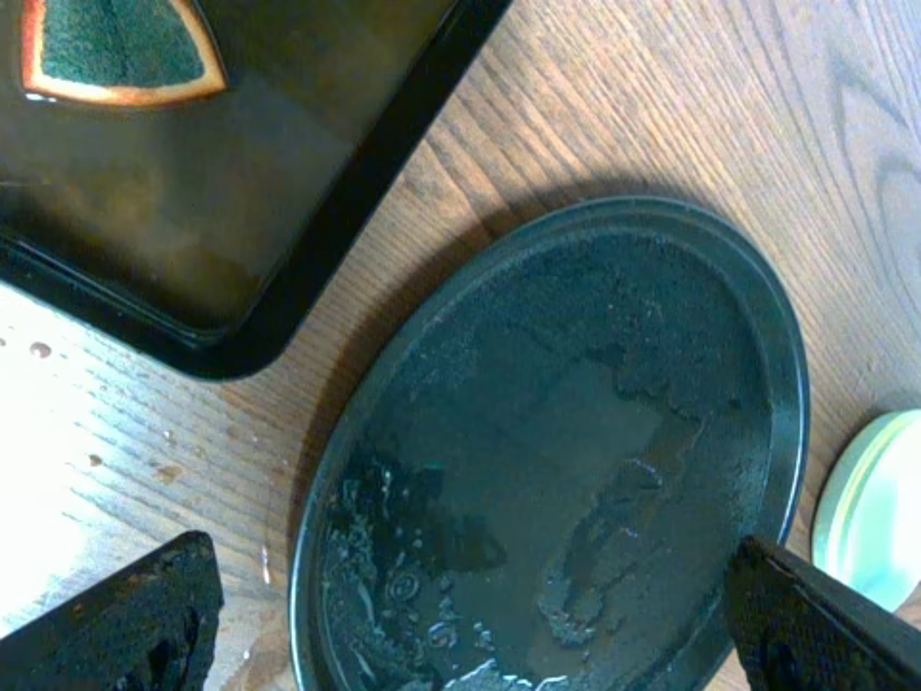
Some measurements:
Sideways move to line up with the green sponge at 119,47, please. Give it in centimeters.
Answer:
10.4 centimetres to the left
What depth does the camera see the green sponge at 119,47 at, in centimeters?
Answer:
roughly 18.2 centimetres
The green sponge at 119,47 - up or down from the tool axis in the wrist image?
Answer:
up
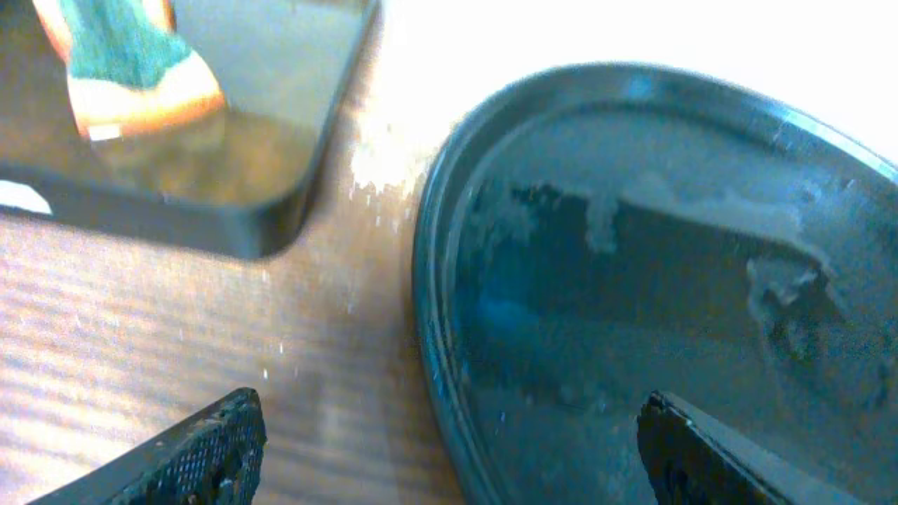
Sideways move to line up with the tray at 590,337, please. Give it in centimeters.
Answer:
5.9 centimetres to the right
What depth does the camera see the tray at 590,337 at, in centimeters?
Answer:
roughly 19.4 centimetres
